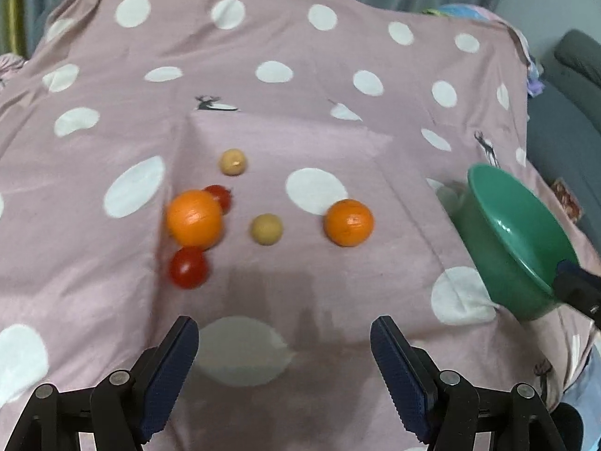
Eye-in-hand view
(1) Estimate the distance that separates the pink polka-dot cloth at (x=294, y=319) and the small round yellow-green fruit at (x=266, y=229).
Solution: 8 cm
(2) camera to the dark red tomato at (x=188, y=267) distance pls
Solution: 19 cm
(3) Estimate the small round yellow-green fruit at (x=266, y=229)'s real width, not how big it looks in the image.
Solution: 3 cm
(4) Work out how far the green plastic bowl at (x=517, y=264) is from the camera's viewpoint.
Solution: 19 cm
